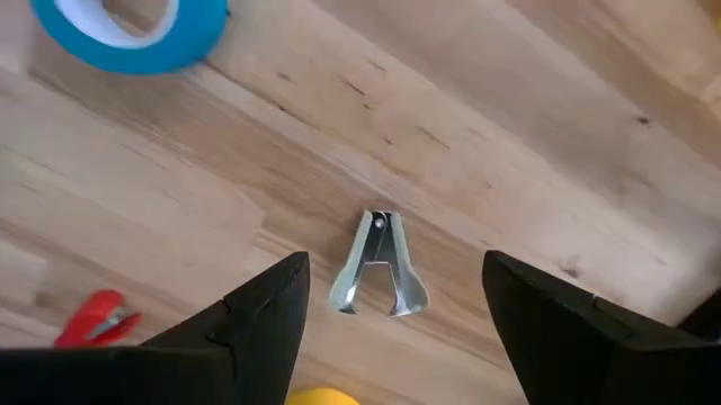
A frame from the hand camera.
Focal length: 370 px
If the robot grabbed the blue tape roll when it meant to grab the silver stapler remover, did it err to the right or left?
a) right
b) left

b

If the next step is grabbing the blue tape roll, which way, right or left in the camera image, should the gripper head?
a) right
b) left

b

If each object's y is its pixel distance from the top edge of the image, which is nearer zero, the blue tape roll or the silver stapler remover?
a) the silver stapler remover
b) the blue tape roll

b

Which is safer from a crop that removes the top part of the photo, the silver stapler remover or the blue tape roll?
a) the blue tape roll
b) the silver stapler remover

b

